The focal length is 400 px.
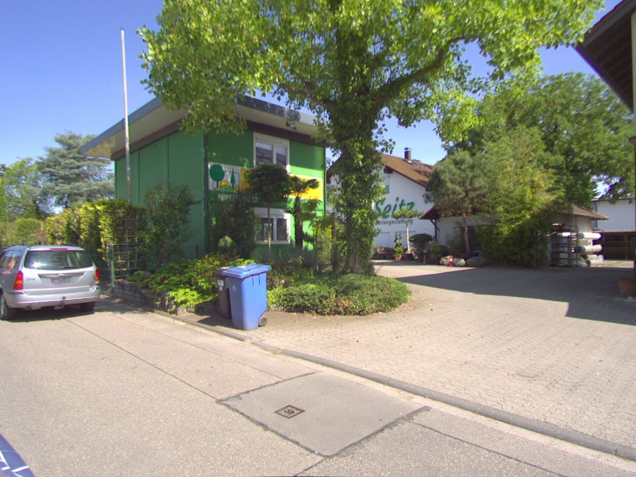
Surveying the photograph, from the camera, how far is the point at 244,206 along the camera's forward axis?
13.6 metres

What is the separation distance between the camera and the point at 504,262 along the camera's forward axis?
1953 cm

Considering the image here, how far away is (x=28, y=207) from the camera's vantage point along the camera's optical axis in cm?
5691

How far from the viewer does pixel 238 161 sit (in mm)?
14446

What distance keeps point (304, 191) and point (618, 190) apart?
27.1m

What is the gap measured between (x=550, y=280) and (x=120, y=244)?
15158 millimetres

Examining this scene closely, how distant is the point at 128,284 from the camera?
10577mm

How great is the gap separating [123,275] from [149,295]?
271cm

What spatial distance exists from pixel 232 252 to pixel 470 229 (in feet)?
48.5

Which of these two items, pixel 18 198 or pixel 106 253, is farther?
pixel 18 198

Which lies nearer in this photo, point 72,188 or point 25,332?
point 25,332

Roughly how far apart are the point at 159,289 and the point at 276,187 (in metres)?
5.32

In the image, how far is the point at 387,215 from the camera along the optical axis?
992 centimetres

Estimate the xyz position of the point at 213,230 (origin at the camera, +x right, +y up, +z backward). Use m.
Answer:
(-3.58, 0.27, -13.43)

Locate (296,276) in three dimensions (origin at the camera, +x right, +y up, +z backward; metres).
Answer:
(-0.58, -1.00, -10.69)

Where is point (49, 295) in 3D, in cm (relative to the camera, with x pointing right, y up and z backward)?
(-479, -98, -688)

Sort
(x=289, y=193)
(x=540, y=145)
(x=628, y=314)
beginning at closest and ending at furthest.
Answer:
1. (x=628, y=314)
2. (x=289, y=193)
3. (x=540, y=145)

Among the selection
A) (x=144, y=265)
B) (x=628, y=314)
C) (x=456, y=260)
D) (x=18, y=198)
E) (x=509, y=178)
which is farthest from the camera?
(x=18, y=198)

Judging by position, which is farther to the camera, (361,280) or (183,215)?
(183,215)

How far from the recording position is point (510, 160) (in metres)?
19.4

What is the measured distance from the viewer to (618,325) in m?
7.45

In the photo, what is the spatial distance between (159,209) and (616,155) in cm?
2829

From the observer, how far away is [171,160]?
15.2 metres
